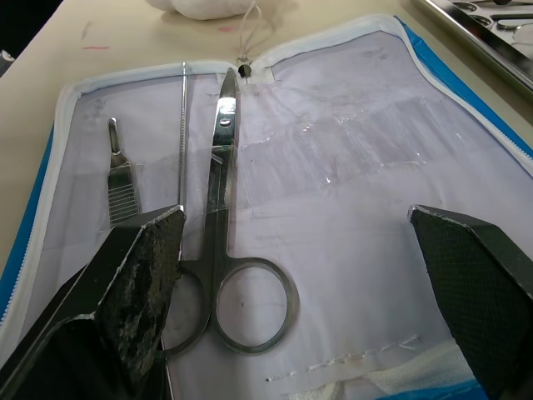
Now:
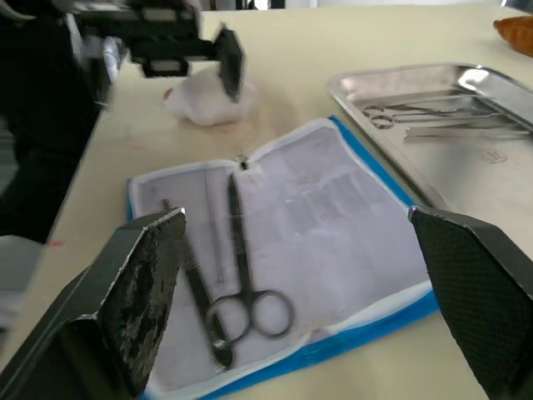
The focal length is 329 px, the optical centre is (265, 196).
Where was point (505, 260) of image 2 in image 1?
on the gripper
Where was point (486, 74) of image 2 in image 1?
out of view
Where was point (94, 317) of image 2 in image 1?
on the gripper
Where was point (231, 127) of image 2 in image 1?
[234, 21]
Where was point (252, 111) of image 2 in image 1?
[269, 1]
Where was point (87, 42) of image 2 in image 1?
out of view
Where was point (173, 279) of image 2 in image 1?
on the gripper
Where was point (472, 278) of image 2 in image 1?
on the gripper
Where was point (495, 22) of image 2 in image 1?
out of view
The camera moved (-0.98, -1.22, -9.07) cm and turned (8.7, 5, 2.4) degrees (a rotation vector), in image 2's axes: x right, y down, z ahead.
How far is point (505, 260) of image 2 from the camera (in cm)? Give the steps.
In image 1: it moves with the camera, so can't triangulate
Depth by eye ≈ 6.3 cm
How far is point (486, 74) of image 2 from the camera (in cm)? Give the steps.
In image 1: out of view, so can't triangulate
Depth by eye ≈ 35.2 cm
